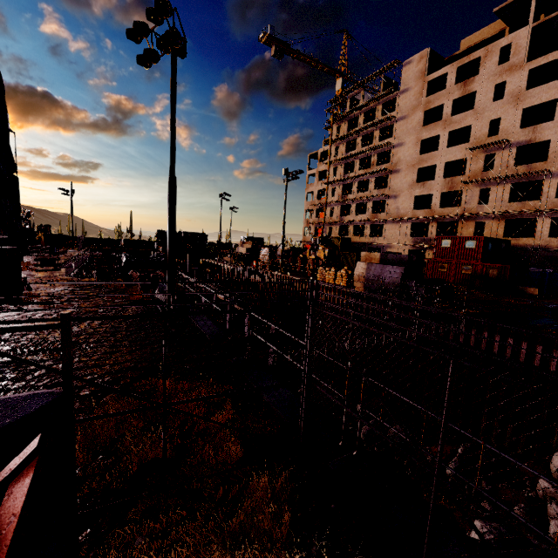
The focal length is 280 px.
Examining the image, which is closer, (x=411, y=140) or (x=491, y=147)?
(x=491, y=147)

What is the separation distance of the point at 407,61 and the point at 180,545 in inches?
2274

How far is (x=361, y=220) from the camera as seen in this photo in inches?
1924

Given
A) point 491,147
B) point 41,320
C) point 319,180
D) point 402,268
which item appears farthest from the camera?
point 319,180

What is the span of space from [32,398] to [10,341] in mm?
9208

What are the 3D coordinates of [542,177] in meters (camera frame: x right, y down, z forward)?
(27.95, -10.76, 29.56)

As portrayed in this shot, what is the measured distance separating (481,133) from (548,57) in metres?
8.02

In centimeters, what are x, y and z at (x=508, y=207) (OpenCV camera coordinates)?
(2645, -828, 3212)

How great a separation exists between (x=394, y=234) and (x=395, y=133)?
16205mm

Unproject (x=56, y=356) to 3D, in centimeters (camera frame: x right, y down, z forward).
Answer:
(-575, 199, 720)

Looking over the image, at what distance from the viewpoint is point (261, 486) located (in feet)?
11.7

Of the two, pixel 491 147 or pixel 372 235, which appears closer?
pixel 491 147

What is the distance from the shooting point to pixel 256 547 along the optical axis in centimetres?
285

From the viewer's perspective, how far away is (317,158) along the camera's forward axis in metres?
66.2

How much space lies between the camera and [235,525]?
3057 mm

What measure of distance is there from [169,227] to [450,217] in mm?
38102

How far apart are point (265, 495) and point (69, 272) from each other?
83.5 ft

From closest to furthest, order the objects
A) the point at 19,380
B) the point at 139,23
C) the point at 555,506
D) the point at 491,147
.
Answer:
the point at 19,380 < the point at 555,506 < the point at 139,23 < the point at 491,147

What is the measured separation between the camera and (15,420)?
51.4 inches

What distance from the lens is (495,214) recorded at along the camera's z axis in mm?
33000

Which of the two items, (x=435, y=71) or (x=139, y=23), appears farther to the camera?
(x=435, y=71)

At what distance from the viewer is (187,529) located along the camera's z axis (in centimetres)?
312

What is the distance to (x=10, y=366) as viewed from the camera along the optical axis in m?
6.51
